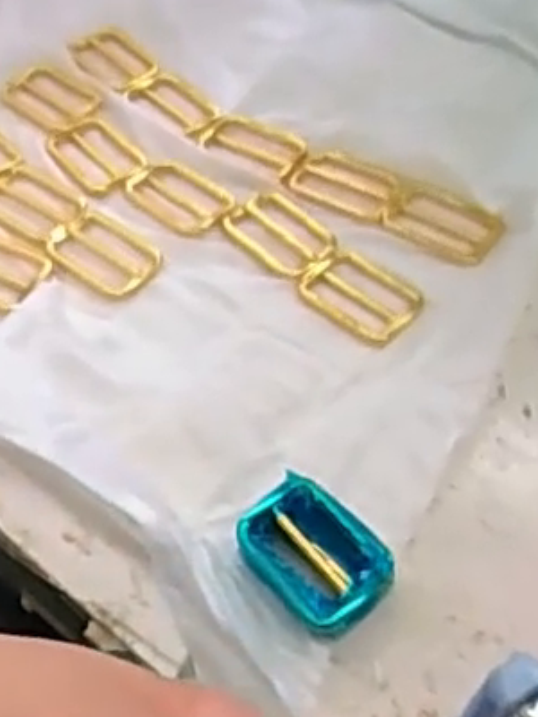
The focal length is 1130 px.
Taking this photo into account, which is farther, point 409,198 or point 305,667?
point 409,198

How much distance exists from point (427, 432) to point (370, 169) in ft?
0.440

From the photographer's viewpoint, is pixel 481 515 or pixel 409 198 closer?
pixel 481 515

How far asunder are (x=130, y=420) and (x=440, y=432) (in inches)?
4.08

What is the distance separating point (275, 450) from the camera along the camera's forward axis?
390 millimetres

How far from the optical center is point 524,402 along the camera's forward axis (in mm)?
401

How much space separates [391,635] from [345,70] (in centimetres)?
25.5

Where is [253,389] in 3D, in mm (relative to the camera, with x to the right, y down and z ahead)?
(-6, 11, 405)

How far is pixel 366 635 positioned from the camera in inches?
13.95

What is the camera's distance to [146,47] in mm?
521

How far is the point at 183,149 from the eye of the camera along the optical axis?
19.10 inches

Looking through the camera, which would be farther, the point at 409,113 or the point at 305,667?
the point at 409,113

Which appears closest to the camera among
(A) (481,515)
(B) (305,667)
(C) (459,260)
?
(B) (305,667)

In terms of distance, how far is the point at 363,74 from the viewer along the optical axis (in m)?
0.493

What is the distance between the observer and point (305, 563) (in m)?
0.346

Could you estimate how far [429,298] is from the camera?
0.429 metres

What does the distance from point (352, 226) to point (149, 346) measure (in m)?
0.099

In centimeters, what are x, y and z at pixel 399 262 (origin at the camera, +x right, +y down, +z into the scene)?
(5.1, -3.8, 44.3)

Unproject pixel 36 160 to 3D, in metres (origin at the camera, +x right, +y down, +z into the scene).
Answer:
(-0.102, -0.087, 0.487)

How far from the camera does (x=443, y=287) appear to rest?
0.432m

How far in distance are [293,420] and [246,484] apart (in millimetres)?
30

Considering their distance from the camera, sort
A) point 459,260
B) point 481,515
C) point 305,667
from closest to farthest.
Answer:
point 305,667, point 481,515, point 459,260

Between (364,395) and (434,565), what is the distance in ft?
0.216
